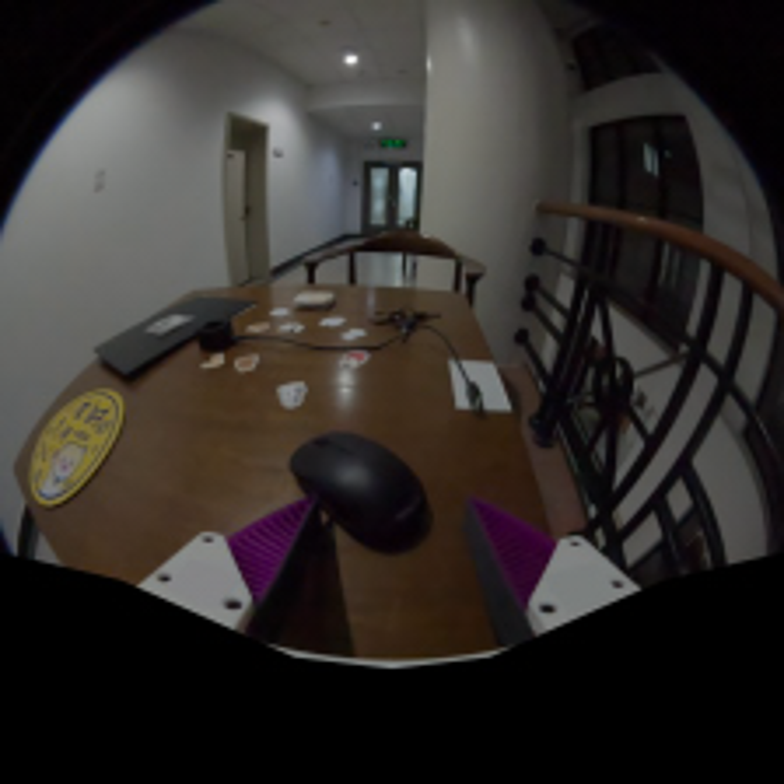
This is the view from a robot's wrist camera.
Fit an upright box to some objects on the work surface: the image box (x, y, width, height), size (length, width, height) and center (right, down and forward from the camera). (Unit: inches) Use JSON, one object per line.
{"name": "black computer mouse", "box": [290, 430, 140, 123], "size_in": [3.6, 2.0, 1.8], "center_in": [-0.9, 2.5, 7.5]}

